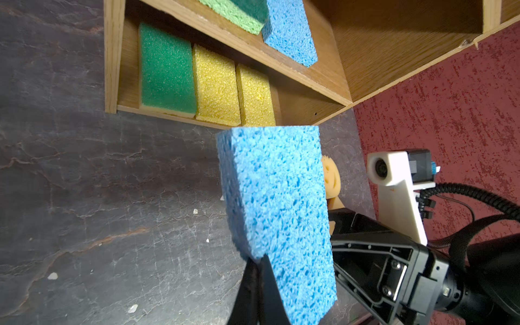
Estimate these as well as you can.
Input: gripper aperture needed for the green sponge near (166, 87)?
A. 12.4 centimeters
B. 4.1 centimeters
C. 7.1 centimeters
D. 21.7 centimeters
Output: C.
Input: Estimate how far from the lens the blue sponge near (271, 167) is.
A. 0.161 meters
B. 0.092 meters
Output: B.
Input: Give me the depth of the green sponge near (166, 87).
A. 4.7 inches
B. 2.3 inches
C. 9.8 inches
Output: C.
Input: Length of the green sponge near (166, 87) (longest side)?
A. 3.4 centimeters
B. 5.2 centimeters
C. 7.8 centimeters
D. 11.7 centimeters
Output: D.
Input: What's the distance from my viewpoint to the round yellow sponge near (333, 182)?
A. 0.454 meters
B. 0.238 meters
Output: A.
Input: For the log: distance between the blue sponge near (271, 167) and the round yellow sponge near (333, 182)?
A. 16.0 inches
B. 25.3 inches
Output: A.
